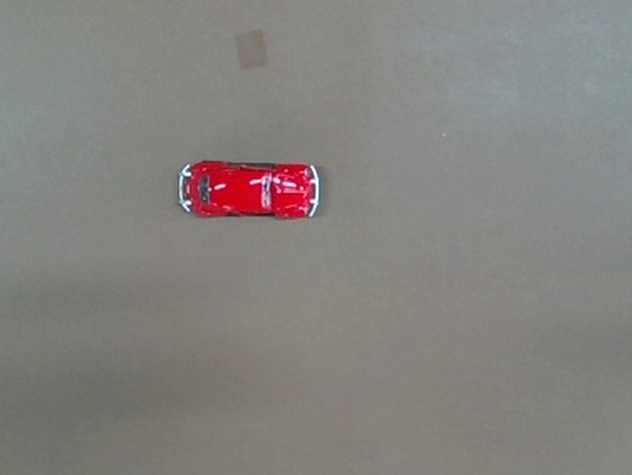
Let me know the depth of pixel column 134, row 302.
Approx. 573 mm.
From the camera, how far is pixel column 213, row 373?
Approx. 583 mm.
Is pixel column 359, row 167 less than 200 mm out from the lens?
No.
Pixel column 113, row 281 is how far from the camera?
Approx. 571 mm.
distance camera pixel column 495, row 172
Approx. 564 mm.
Say the depth of pixel column 369, row 373.
Approx. 586 mm.
Say whether pixel column 488, row 264 is located less than 350 mm from the camera that shot this.
No.
Using depth, how far is pixel column 113, row 281 from pixel column 488, row 264?
Approx. 332 mm.
